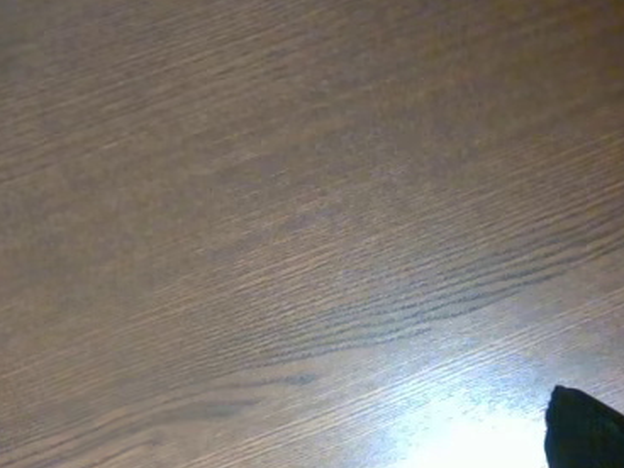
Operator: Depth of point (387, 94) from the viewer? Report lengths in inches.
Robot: Around 13.2 in.
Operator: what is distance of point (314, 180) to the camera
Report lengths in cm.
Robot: Roughly 32.7 cm from the viewpoint.
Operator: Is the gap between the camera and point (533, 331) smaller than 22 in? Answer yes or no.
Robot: Yes
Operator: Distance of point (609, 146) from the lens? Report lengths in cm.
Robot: I'd estimate 36.0 cm.
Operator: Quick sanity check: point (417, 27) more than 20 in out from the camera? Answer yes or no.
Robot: No
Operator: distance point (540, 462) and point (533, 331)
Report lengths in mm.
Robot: About 79 mm.
